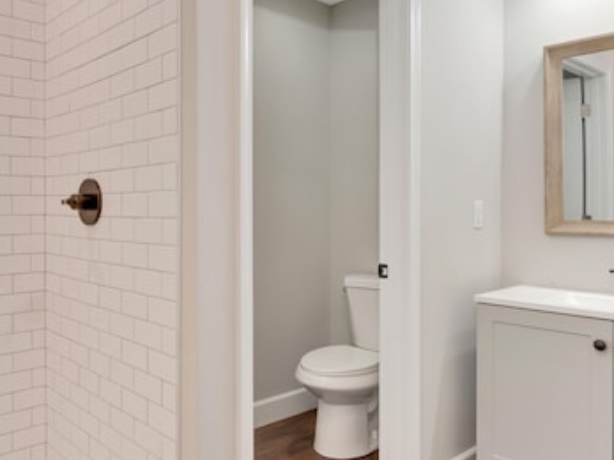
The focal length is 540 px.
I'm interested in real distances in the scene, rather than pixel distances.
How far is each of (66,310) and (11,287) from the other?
257mm

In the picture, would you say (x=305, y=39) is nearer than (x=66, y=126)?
No

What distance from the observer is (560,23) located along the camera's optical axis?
2691 mm

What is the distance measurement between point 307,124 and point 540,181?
1288mm

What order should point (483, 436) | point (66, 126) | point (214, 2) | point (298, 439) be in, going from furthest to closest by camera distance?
point (298, 439), point (483, 436), point (66, 126), point (214, 2)

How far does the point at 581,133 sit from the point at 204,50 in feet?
6.20

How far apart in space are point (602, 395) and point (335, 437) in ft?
3.88

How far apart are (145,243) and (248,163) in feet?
1.28

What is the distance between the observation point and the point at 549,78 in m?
2.70

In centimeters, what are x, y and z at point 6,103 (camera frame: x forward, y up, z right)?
(196, 50, -118)

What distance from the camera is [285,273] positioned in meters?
3.24

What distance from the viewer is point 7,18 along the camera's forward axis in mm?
1952

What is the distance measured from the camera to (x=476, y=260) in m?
2.70

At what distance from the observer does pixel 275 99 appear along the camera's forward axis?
3147 mm

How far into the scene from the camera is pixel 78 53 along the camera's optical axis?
187 centimetres

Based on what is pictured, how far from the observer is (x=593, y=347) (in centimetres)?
219

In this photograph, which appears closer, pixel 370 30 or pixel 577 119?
pixel 577 119

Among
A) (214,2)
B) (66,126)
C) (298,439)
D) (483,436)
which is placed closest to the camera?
(214,2)

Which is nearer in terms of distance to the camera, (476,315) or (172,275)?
(172,275)

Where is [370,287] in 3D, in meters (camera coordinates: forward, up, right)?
(3.13, -0.32, 0.33)

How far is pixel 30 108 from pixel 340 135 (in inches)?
76.9

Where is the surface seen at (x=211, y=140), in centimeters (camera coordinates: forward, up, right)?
(148, 25, -27)

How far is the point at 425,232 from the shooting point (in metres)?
2.35
